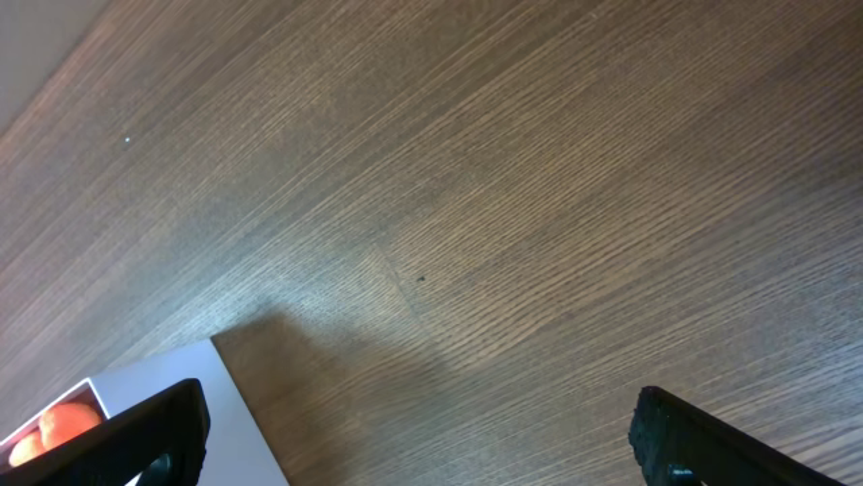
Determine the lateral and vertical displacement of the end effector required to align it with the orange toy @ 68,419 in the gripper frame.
Left 8.9 inches, then down 5.6 inches
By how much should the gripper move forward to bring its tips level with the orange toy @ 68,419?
Approx. 5.0 inches
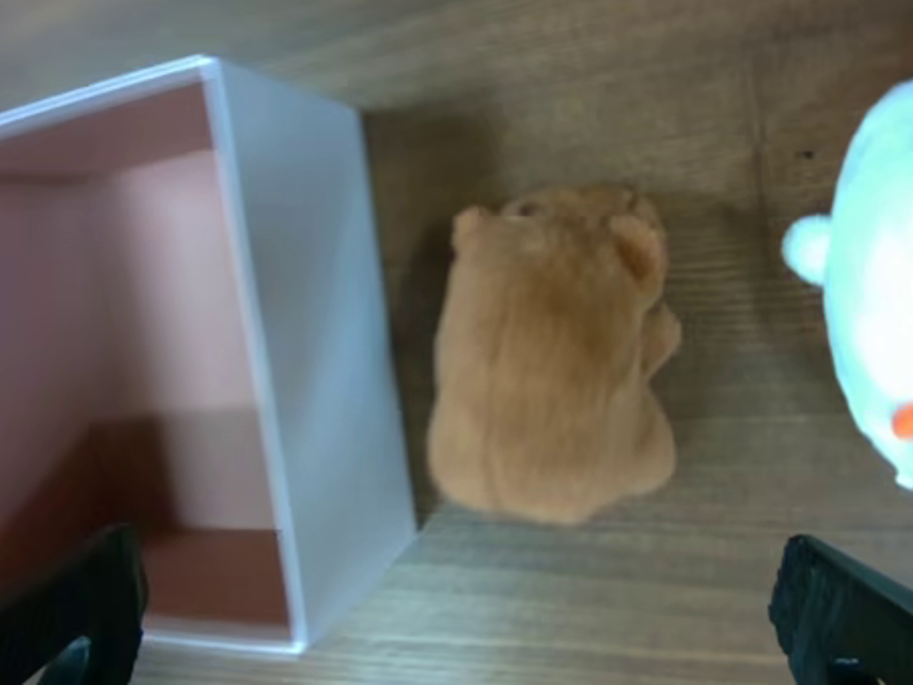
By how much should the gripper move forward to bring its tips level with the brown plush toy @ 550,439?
Approx. 3.4 inches
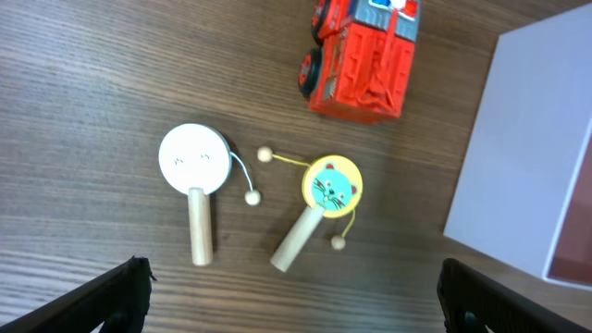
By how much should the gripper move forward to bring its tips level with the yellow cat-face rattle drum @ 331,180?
Approx. 5.5 inches
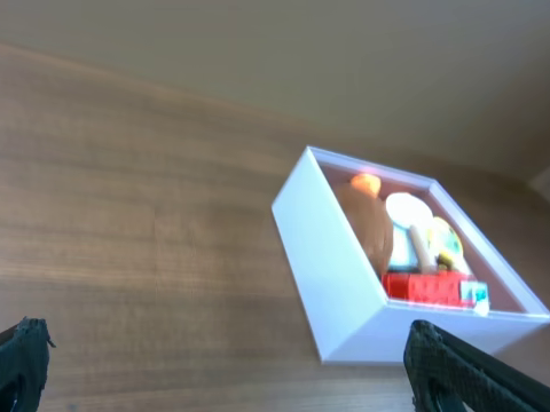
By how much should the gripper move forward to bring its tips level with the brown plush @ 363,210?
Approx. 9.9 inches
